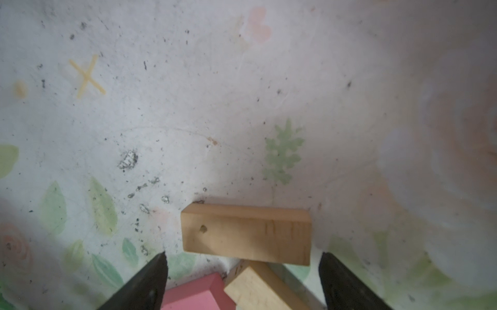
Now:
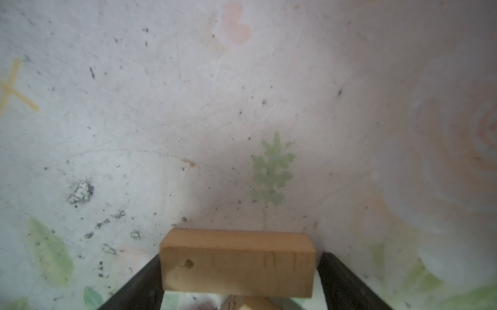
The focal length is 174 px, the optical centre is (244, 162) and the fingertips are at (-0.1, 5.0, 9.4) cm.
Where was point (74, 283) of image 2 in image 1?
[117, 234]
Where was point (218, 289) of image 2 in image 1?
[227, 252]
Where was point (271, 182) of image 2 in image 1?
[281, 163]
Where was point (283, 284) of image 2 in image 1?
[282, 251]
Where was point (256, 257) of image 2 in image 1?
[258, 224]
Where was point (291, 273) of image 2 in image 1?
[289, 241]
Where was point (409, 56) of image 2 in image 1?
[420, 52]
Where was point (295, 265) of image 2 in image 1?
[293, 233]
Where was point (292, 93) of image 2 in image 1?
[305, 84]
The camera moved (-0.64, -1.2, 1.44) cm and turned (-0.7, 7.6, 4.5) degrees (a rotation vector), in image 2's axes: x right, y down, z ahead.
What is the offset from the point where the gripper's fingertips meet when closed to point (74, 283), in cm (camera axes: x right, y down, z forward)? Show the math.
Match in image 1: (117, 234)
Lens distortion: small
Corrected for the turn = (117, 234) rotated by (0.7, -7.6, -4.5) degrees = (86, 251)
Disparity in y = 251 - 283 = -32 px
Pixels from centre = 251 - 162 = 89 px
Depth = (focal length * move down - pixels from centre * move ahead) / disparity = (174 * (-1.2) - 89 * 1.44) / (-32) = (-208.8 - 128.16) / (-32) = -336.96 / (-32) = 10.5 cm
Right of the camera: about -10.2 cm
Down from the camera: about 6.8 cm
Offset = (right, down, depth) - fingertips = (-10.2, 6.8, 10.5) - (-0.1, 5.0, 9.4) = (-10.1, 1.8, 1.1) cm
Would closing now pinch that exact spot? no
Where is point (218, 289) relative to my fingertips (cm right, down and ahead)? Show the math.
Match in image 1: (227, 252)
Lens distortion: small
Corrected for the turn = (227, 252) rotated by (0.7, -7.6, -4.5) degrees = (211, 253)
Disparity in y = 253 - 289 = -36 px
Pixels from centre = 253 - 162 = 91 px
Depth = (focal length * move down - pixels from centre * move ahead) / disparity = (174 * (-1.2) - 91 * 1.44) / (-36) = (-208.8 - 131.04) / (-36) = -339.84 / (-36) = 9.4 cm
Right of the camera: about -1.4 cm
Down from the camera: about 6.4 cm
Offset = (right, down, depth) - fingertips = (-1.4, 6.4, 9.4) - (-0.1, 5.0, 9.4) = (-1.3, 1.4, 0.0) cm
Would closing now pinch that exact spot? maybe
